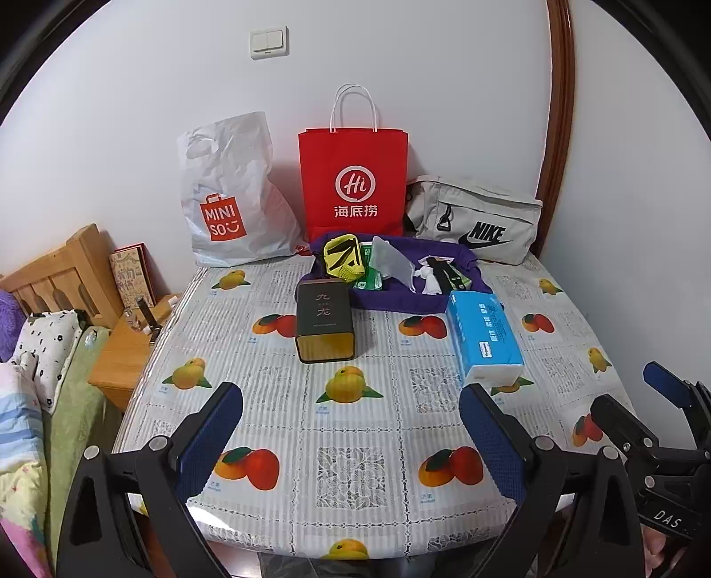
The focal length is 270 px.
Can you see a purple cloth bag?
yes

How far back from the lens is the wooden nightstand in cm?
60.1cm

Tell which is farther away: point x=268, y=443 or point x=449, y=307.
point x=449, y=307

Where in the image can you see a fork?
no fork in this image

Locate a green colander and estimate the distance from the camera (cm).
green colander not found

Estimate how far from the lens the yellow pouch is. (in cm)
50.7cm

